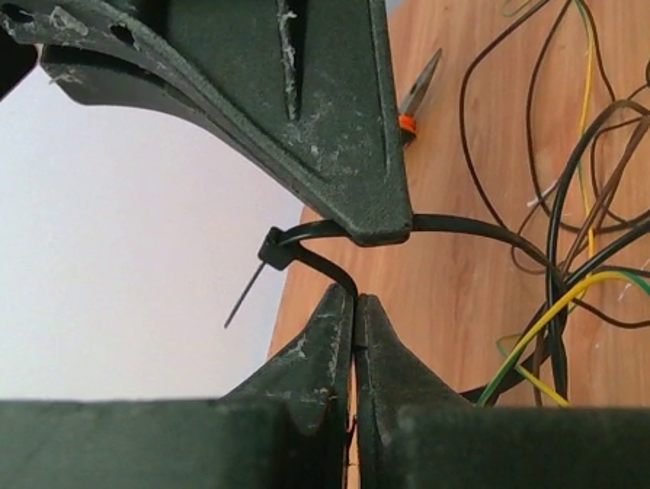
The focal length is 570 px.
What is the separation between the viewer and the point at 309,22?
0.446 feet

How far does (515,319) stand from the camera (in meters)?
0.314

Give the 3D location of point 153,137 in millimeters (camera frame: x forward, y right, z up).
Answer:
(696, -207, 130)

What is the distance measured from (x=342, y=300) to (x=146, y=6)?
0.087m

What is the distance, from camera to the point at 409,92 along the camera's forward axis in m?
0.512

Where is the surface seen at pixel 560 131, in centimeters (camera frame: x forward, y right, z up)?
(33.3, 14.2, 6.8)

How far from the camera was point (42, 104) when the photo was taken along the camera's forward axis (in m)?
0.652

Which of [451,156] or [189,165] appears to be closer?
[451,156]

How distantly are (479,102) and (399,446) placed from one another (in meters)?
0.430

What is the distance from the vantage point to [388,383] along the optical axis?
8.6 centimetres

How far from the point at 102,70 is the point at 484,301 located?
0.256 meters

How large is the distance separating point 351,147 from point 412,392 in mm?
62

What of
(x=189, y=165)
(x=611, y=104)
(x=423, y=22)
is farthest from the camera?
(x=189, y=165)

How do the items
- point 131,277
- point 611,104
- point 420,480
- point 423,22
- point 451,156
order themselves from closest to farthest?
1. point 420,480
2. point 611,104
3. point 451,156
4. point 423,22
5. point 131,277

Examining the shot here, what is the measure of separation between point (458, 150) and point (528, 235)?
0.127 metres

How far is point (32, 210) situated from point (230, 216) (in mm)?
215

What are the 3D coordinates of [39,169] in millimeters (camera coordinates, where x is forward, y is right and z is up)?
(630, -310, 82)

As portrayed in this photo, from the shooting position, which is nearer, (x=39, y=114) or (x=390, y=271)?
(x=390, y=271)

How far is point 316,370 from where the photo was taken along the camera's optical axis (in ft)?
0.300

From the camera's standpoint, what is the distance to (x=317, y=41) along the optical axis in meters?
0.135

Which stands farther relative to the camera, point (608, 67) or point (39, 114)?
point (39, 114)

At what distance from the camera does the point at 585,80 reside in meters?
0.329

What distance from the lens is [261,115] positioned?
0.133 m
